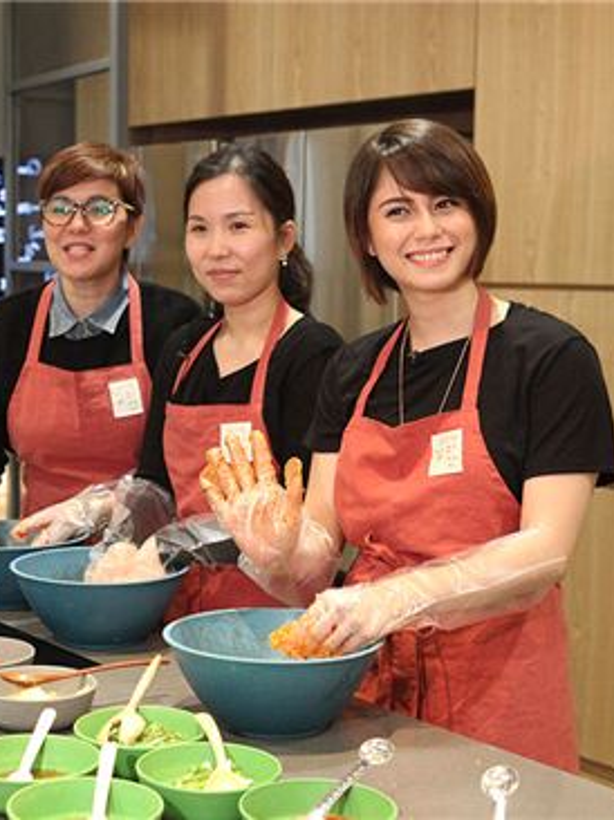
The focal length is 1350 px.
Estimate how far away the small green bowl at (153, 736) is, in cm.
152.3
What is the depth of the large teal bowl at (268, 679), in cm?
154.5
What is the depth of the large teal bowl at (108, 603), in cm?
192.5
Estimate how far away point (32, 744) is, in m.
1.426
